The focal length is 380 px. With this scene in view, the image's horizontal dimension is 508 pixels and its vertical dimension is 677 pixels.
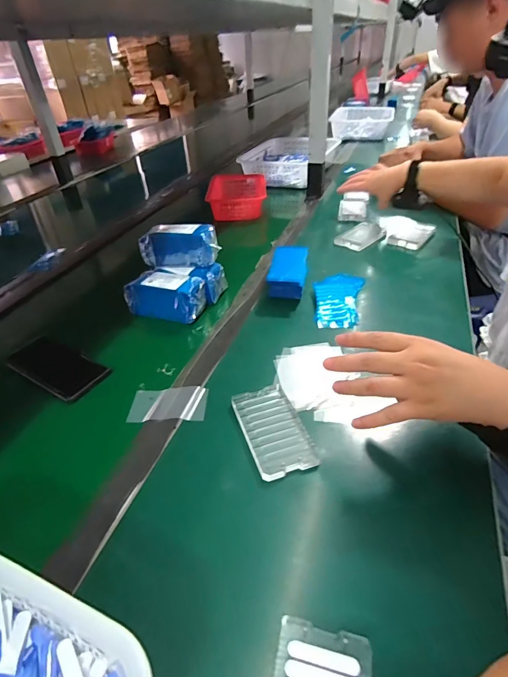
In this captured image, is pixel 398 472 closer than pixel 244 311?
Yes

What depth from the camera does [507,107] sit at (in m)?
0.836

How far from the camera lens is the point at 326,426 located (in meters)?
0.458

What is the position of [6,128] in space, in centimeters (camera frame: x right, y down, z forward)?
(-134.2, -113.4, 201.6)

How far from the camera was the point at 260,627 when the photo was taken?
347 millimetres

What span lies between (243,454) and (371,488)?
14.1 centimetres

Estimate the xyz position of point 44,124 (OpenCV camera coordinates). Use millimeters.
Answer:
(-661, -669, 1173)

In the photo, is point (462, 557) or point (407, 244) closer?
point (462, 557)

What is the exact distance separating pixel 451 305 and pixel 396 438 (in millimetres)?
316

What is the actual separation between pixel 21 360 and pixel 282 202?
869 mm

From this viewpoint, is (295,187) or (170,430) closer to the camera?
(170,430)

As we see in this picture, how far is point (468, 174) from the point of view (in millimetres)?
737

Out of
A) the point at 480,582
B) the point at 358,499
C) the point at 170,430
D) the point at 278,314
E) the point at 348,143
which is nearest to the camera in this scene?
the point at 480,582

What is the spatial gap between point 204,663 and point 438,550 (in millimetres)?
234

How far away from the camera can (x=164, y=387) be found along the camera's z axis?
0.522 m

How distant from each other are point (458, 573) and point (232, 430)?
0.259m

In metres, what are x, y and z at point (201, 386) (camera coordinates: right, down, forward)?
(-0.073, 0.066, 0.513)

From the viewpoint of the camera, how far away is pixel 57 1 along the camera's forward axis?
110.3cm

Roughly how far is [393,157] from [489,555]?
108.1 centimetres

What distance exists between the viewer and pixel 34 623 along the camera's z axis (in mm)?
263

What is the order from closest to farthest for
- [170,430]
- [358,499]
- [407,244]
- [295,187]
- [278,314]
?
[358,499] < [170,430] < [278,314] < [407,244] < [295,187]

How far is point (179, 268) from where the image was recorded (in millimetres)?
673

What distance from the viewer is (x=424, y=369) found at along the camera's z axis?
354 mm
